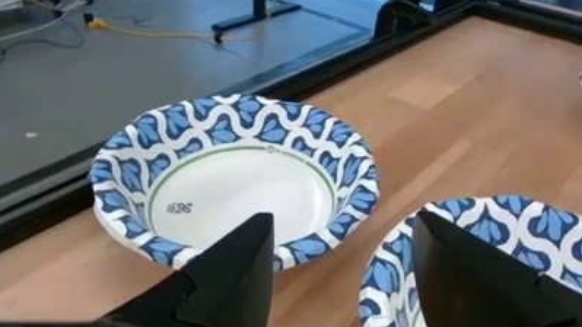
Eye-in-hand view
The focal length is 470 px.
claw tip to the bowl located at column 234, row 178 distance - 9.8 in
